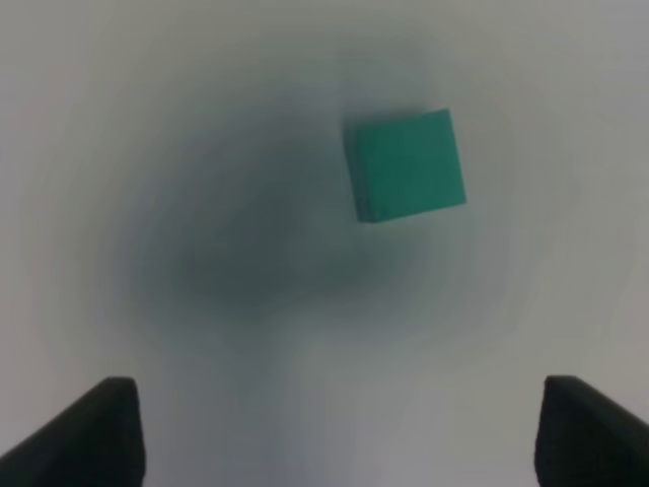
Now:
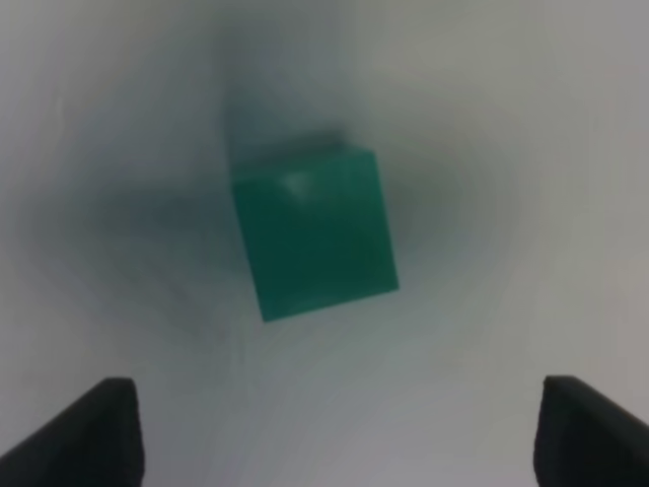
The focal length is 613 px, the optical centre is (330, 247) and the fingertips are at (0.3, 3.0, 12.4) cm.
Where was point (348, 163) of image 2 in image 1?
[432, 116]
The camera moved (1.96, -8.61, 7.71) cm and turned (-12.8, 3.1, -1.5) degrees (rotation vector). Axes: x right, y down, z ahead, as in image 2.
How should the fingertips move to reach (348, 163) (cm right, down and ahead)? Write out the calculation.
Same point in image 1: (432, 116)
Lens distortion: small
Corrected for the turn = (432, 116) rotated by (12.8, -3.1, 1.5) degrees = (410, -33)
Disparity in y = -33 - 163 = -196 px
Pixels from centre = -33 - 247 = -280 px
Depth = (focal length × move down - pixels from centre × move ahead) / disparity = (613 × (-8.61) - (-280) × 7.71) / (-196) = (-5277.93 - (-2158.8)) / (-196) = -3119.13 / (-196) = 15.9 cm
Right of the camera = (x - centre x) × depth / focal length = (348 - 330) × 15.9 / 613 = 0.5 cm
Down from the camera = (y - centre y) × depth / focal length = (163 - 247) × 15.9 / 613 = -2.2 cm
Offset = (right, down, depth) - fingertips = (0.5, -2.2, 15.9) - (0.3, 3.0, 12.4) = (0.2, -5.2, 3.5) cm
Between the fingers? no
